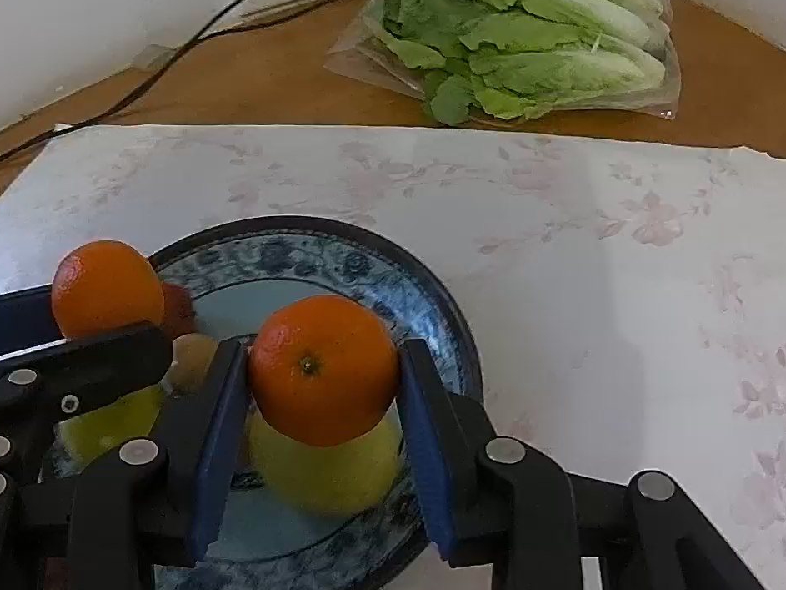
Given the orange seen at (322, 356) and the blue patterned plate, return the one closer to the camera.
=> Looks like the orange.
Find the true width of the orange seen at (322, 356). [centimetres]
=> My estimate is 3.3 centimeters.
